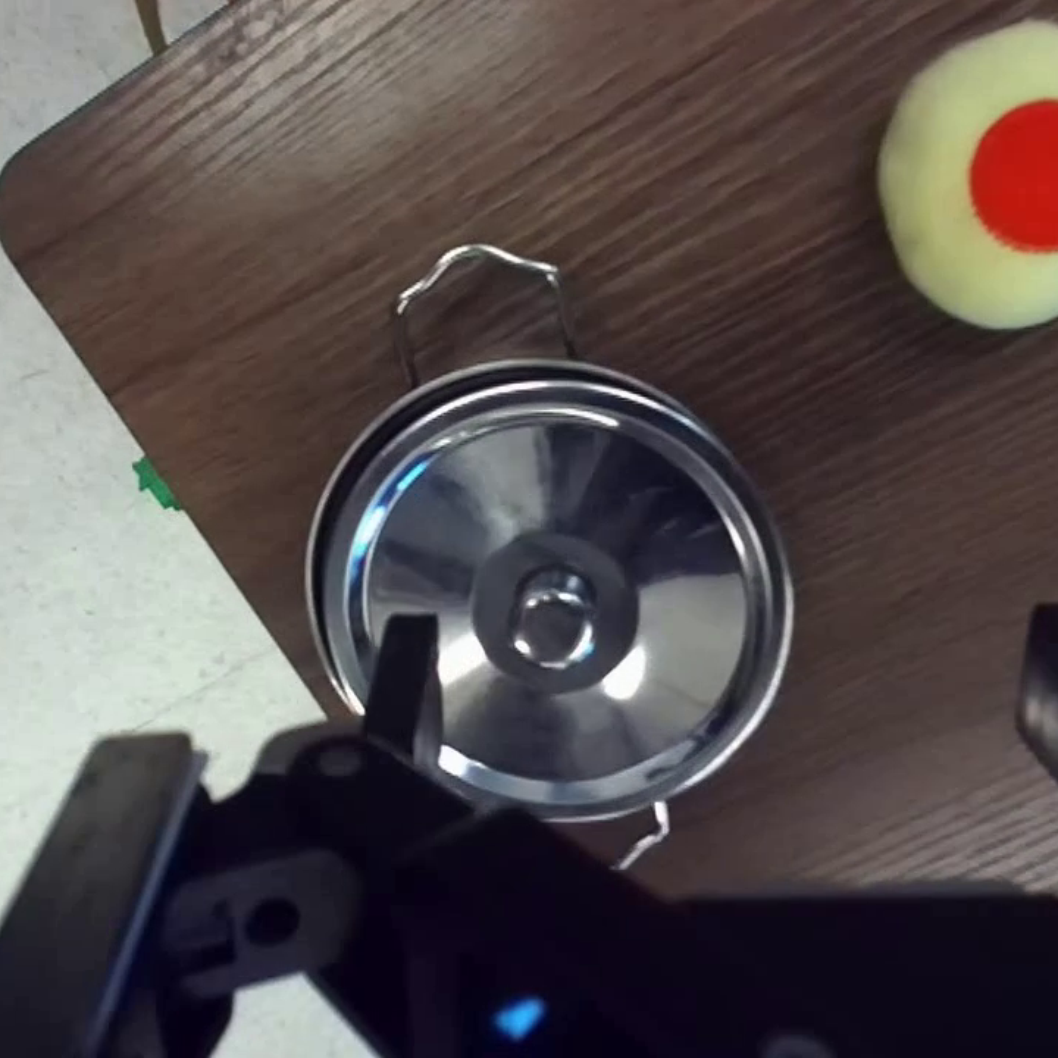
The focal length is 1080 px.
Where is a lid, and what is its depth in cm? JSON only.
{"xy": [545, 516], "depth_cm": 21.2}
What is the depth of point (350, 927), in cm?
11.7
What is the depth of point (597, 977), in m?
0.08
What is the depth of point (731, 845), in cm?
27.7
